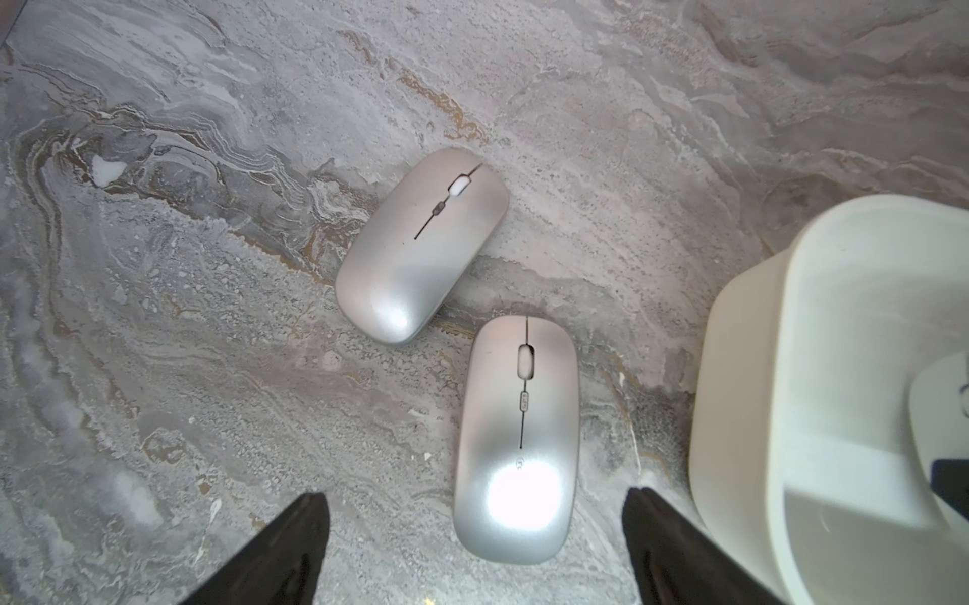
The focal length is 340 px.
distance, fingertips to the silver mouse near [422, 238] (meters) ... 0.115
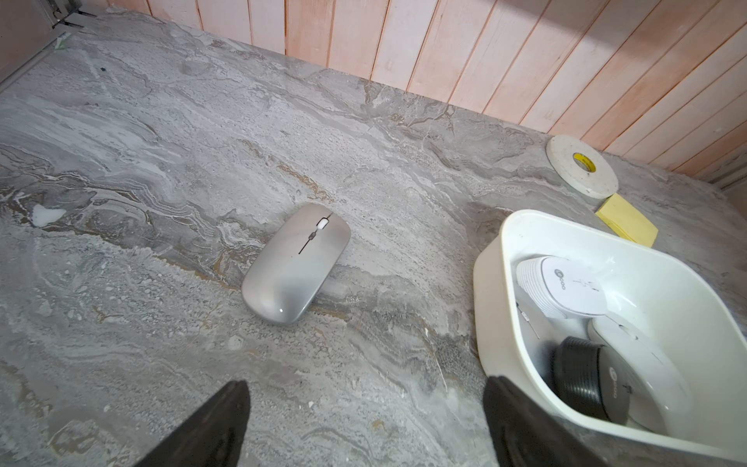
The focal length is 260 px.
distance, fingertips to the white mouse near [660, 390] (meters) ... 0.294
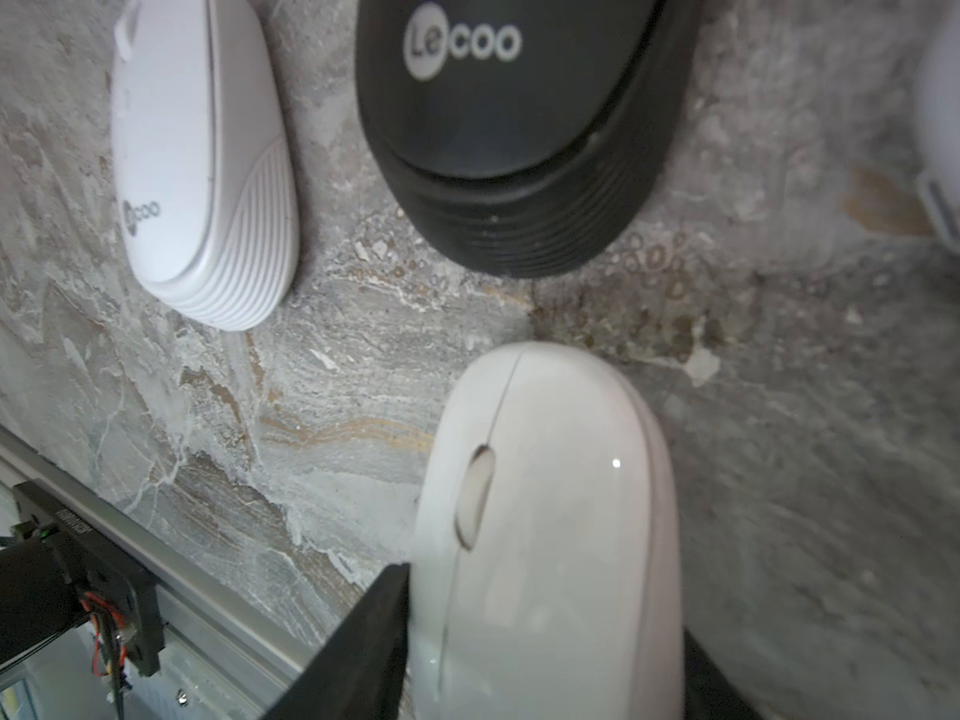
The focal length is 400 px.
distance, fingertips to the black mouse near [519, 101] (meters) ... 0.092
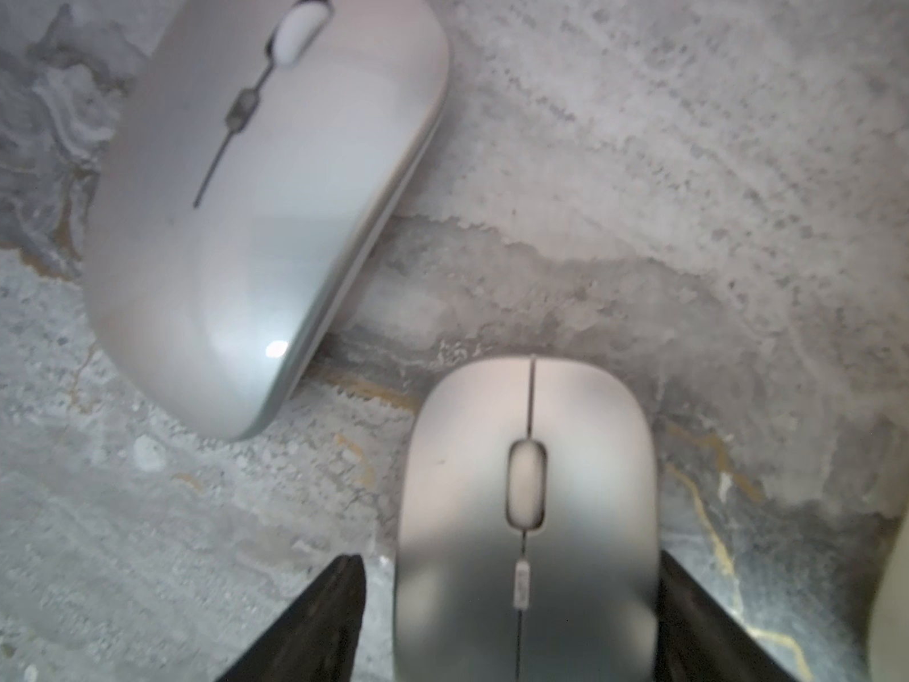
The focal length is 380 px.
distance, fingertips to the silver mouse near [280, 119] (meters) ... 0.103
